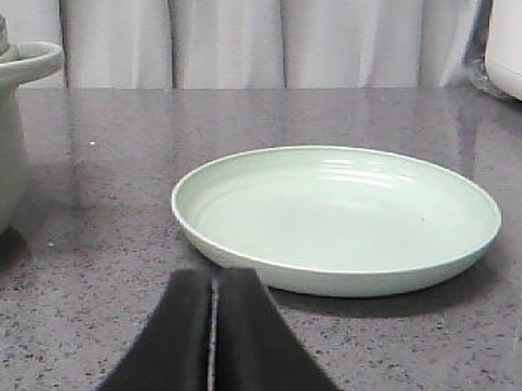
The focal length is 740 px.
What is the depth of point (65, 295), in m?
0.403
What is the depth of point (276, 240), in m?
0.449
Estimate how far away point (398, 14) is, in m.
0.821
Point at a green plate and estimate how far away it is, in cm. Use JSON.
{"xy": [329, 221], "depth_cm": 47.5}
